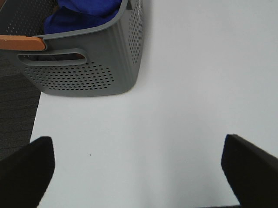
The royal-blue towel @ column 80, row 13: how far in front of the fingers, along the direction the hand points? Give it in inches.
16.1 in
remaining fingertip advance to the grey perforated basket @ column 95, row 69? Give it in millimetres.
280 mm
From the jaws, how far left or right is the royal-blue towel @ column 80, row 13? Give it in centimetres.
left by 12.1 cm
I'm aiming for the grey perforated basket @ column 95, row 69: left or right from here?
left
